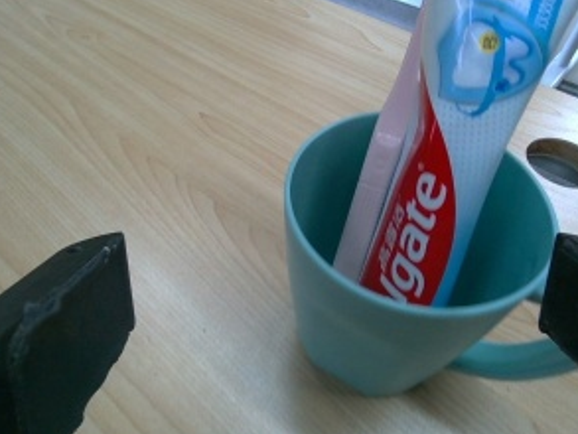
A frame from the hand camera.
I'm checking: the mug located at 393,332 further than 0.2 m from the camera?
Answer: Nope
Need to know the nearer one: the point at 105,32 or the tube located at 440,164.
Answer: The tube located at 440,164
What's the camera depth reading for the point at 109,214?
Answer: 0.259 m
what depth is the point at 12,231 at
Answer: 0.251 m
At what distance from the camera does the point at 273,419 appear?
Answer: 0.188 m
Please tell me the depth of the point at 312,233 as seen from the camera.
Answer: 0.183 m
